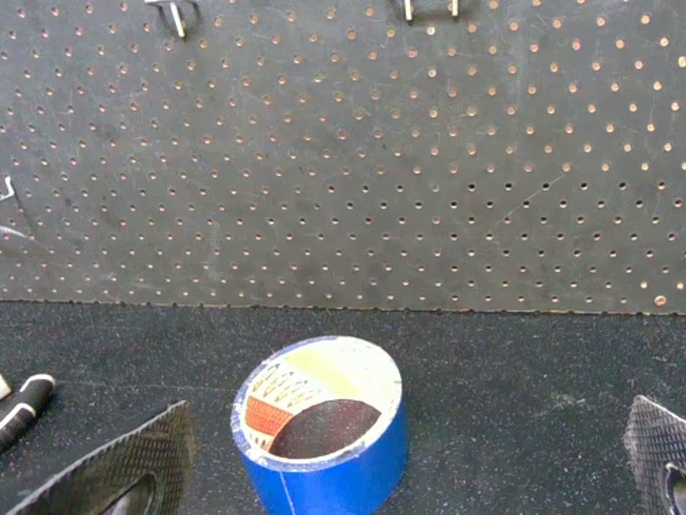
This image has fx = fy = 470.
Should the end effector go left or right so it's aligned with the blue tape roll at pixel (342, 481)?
Hmm, left.
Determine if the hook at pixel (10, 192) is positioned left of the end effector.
Yep.
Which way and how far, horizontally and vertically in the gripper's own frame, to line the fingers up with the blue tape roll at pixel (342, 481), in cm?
Move 3.1 cm left and 10.8 cm down.
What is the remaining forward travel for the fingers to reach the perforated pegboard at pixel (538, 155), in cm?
24.5 cm more.
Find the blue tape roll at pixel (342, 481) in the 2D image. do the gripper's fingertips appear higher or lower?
In the 2D image, the gripper's fingertips appear higher than the blue tape roll at pixel (342, 481).
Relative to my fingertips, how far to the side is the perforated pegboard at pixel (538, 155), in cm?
8.2 cm right or so.
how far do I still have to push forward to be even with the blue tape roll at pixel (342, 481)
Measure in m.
About 0.061 m.
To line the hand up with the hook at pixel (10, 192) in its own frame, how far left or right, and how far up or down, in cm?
Move 33.7 cm left and 5.8 cm down.
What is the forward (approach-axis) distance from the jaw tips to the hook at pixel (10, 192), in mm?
286 mm in the pointing direction.
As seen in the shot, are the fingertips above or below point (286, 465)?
The fingertips appear above point (286, 465) in the shot.
